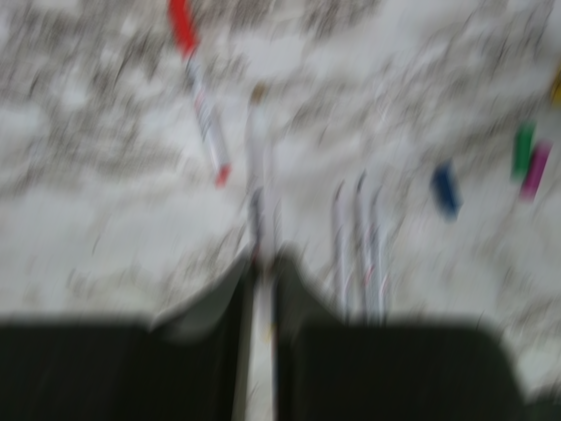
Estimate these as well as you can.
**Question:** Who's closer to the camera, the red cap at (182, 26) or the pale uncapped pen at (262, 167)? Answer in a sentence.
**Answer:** The pale uncapped pen is closer to the camera.

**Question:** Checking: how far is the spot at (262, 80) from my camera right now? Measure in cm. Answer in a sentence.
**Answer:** I'd say 27.5cm.

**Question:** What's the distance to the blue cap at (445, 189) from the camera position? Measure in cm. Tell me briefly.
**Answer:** 28.8cm or so.

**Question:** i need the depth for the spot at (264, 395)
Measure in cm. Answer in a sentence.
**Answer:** It's roughly 30.7cm from the lens.

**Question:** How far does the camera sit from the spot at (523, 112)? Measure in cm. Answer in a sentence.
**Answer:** I'd estimate 29.4cm.

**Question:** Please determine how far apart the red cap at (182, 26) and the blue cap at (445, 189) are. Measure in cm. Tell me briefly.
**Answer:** Roughly 24.5cm.

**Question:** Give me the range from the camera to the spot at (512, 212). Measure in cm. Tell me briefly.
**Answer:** 30.4cm from the camera.

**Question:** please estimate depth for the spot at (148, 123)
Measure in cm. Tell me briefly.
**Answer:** Roughly 27.2cm.

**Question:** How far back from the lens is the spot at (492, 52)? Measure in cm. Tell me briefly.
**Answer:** 28.6cm.

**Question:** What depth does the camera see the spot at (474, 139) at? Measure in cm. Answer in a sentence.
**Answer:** I'd say 29.4cm.

